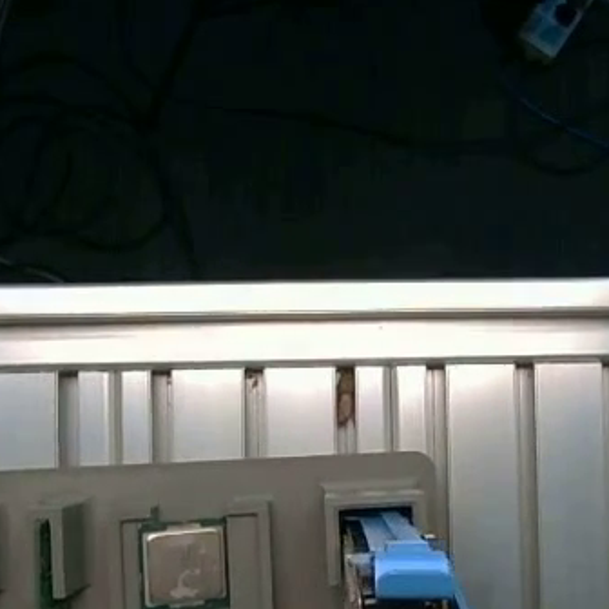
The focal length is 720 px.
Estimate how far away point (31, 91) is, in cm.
114.0
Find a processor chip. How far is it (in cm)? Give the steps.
Pixel: (182, 553)
Edge pixels: (141, 570), (224, 566)
Span in pixels = √((224 - 141)² + (570 - 566)²) = 83 px
Physical span ≈ 3.3 cm
Depth = focal length · physical span / span in pixels = 720 · 3.3 / 83 = 28.6 cm
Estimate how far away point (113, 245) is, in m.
1.141
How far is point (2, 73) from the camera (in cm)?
114.0
